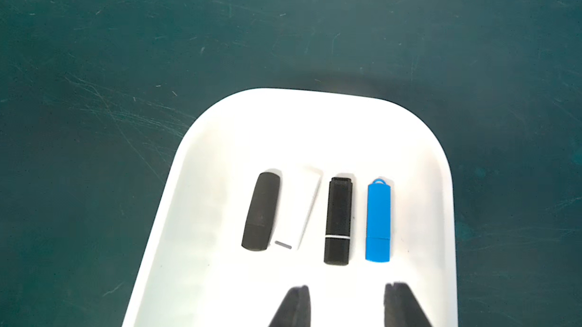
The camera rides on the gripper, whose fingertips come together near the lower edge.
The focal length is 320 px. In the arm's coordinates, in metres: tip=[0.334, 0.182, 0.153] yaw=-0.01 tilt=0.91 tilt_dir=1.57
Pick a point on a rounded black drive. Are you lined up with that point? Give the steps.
Rounded black drive: at (261, 210)
Where the gripper would land if lowered straight down: (342, 303)
Gap right in the image ≈ -0.061 m
Gap up in the image ≈ 0.057 m
Image right, in the arm's axes = (cos(yaw), sin(yaw)) = (cos(-0.01), sin(-0.01)) = (1.000, -0.010)
Image up, in the arm's axes = (-sin(yaw), cos(yaw)) = (0.010, 1.000)
Move = gap right · image right + gap up · image up = -0.061 · (1.000, -0.010) + 0.057 · (0.010, 1.000) = (-0.060, 0.058) m
New position = tip + move = (0.334, 0.182) + (-0.060, 0.058) = (0.274, 0.240) m
Length of the move = √((-0.060)² + 0.058²) = 0.083 m
Lined up (within 0.02 m)? 0.083 ≥ 0.02, so no
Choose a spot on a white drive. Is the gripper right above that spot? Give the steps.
White drive: at (297, 210)
Where the gripper would land if lowered straight down: (342, 303)
Gap right in the image ≈ -0.035 m
Gap up in the image ≈ 0.060 m
Image right, in the arm's axes = (cos(yaw), sin(yaw)) = (cos(-0.01), sin(-0.01)) = (1.000, -0.010)
Image up, in the arm's axes = (-sin(yaw), cos(yaw)) = (0.010, 1.000)
Move = gap right · image right + gap up · image up = -0.035 · (1.000, -0.010) + 0.060 · (0.010, 1.000) = (-0.034, 0.060) m
New position = tip + move = (0.334, 0.182) + (-0.034, 0.060) = (0.300, 0.242) m
Length of the move = √((-0.034)² + 0.060²) = 0.069 m
Lined up (within 0.02 m)? 0.069 ≥ 0.02, so no
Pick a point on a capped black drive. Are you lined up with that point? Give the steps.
Capped black drive: at (337, 219)
Where the gripper would land if lowered straight down: (342, 303)
Gap right in the image ≈ -0.005 m
Gap up in the image ≈ 0.052 m
Image right, in the arm's axes = (cos(yaw), sin(yaw)) = (cos(-0.01), sin(-0.01)) = (1.000, -0.010)
Image up, in the arm's axes = (-sin(yaw), cos(yaw)) = (0.010, 1.000)
Move = gap right · image right + gap up · image up = -0.005 · (1.000, -0.010) + 0.052 · (0.010, 1.000) = (-0.004, 0.052) m
New position = tip + move = (0.334, 0.182) + (-0.004, 0.052) = (0.330, 0.234) m
Length of the move = √((-0.004)² + 0.052²) = 0.052 m
Lined up (within 0.02 m)? 0.052 ≥ 0.02, so no
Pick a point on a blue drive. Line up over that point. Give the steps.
Blue drive: at (377, 219)
Where the gripper would land if lowered straight down: (342, 303)
Gap right in the image ≈ 0.025 m
Gap up in the image ≈ 0.053 m
Image right, in the arm's axes = (cos(yaw), sin(yaw)) = (cos(-0.01), sin(-0.01)) = (1.000, -0.010)
Image up, in the arm's axes = (-sin(yaw), cos(yaw)) = (0.010, 1.000)
Move = gap right · image right + gap up · image up = 0.025 · (1.000, -0.010) + 0.053 · (0.010, 1.000) = (0.026, 0.053) m
New position = tip + move = (0.334, 0.182) + (0.026, 0.053) = (0.360, 0.235) m
Length of the move = √(0.026² + 0.053²) = 0.059 m
Lined up to begin with (within 0.02 m)? 0.059 ≥ 0.02, so no
